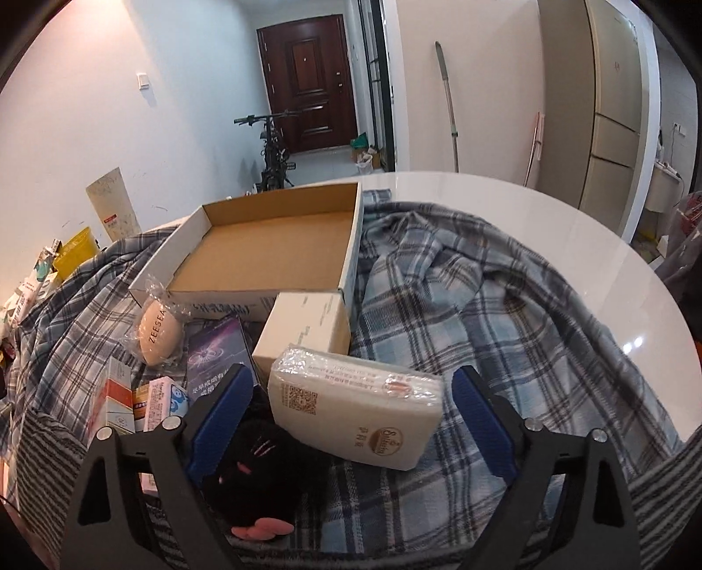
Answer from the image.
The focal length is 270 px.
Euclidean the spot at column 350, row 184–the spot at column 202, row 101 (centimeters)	186.1
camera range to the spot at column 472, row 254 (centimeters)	22.7
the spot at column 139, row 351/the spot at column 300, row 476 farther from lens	spot at column 139, row 351
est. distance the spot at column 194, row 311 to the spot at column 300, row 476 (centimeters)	18.9
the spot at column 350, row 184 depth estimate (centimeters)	30.6
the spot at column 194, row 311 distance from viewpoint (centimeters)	22.6
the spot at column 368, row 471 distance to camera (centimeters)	12.1
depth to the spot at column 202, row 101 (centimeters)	130.5
